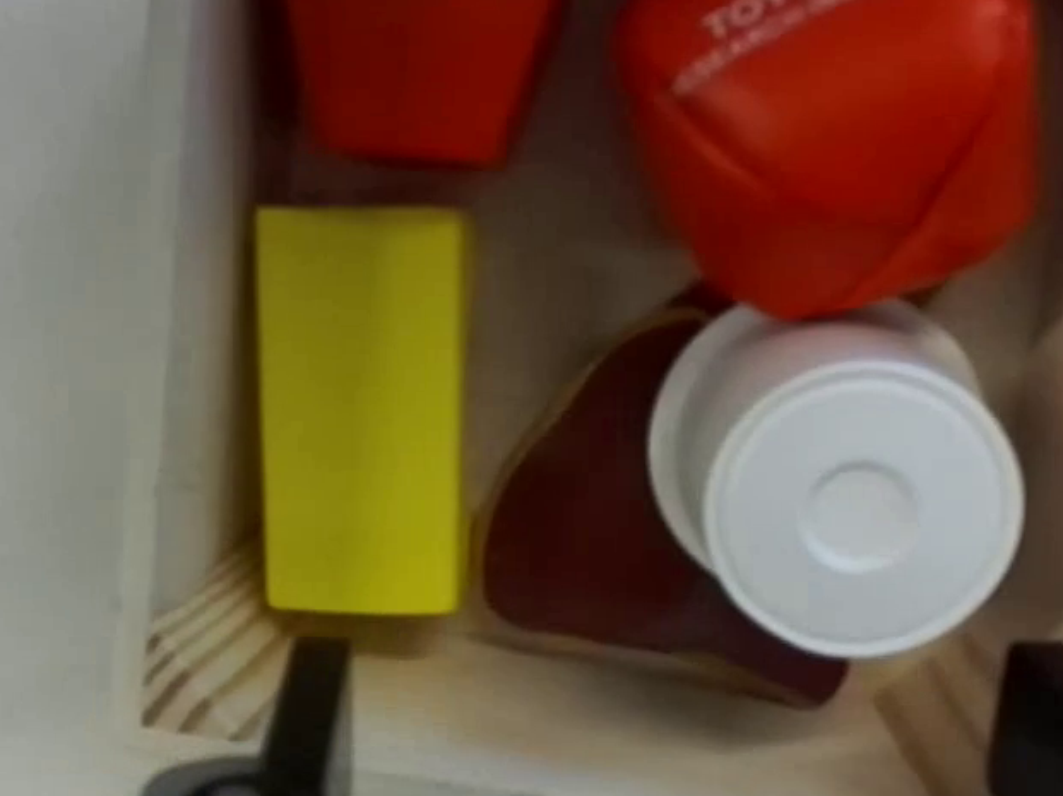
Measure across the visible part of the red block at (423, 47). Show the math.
Actual size ≈ 3.4 cm
Endpoints: (286, 47), (548, 47)
Size in the image = 548 − 286 = 262 px
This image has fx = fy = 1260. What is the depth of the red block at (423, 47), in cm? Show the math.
Depth = focal length × actual size ÷ size in the image = 1260 × 3.4 ÷ 262 = 16.4 cm
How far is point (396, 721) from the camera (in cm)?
18.1
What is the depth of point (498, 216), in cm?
20.4
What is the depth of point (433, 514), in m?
0.182
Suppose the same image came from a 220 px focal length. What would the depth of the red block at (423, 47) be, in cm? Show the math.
Depth = focal length × actual size ÷ size in the image = 220 × 3.4 ÷ 262 = 2.9 cm
